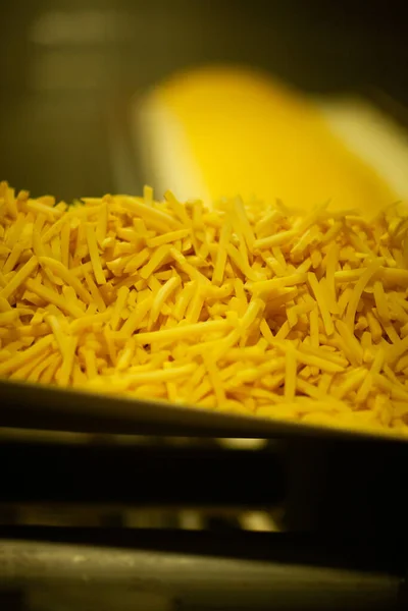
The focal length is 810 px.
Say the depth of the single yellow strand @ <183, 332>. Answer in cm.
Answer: about 35.6 cm
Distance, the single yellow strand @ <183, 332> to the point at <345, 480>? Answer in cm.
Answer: about 9.4 cm
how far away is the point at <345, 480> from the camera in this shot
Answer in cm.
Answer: about 31.8 cm
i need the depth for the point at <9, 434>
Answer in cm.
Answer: about 32.2 cm
